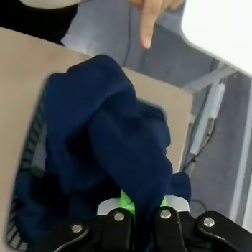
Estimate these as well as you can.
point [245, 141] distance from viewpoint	1.7m
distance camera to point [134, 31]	1.6m
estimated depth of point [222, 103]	1.7m
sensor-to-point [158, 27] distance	1.7m
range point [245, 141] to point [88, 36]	1.3m
